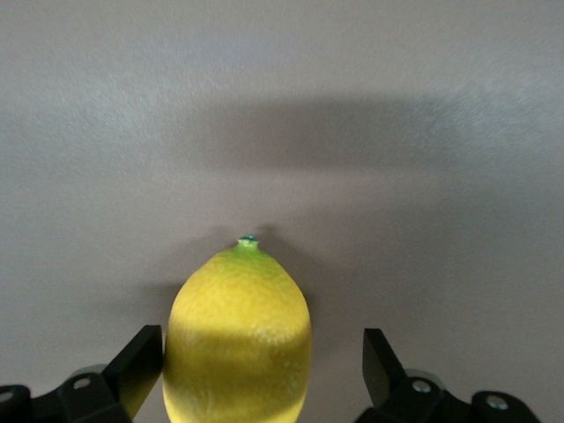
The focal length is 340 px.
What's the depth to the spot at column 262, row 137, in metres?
0.154
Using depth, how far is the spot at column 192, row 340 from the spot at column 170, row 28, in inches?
4.9
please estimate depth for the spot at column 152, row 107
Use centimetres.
14.8
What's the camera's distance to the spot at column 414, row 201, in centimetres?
16.5
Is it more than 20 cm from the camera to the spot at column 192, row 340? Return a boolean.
False
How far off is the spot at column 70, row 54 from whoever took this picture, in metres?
0.141
